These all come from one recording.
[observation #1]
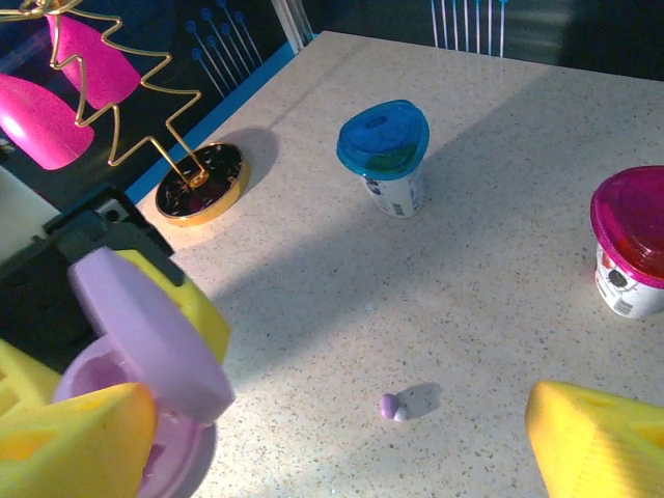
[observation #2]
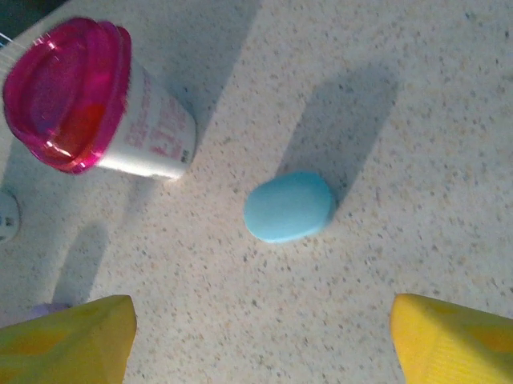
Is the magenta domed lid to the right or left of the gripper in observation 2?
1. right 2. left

2.

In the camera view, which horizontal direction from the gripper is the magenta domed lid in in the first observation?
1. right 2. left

1.

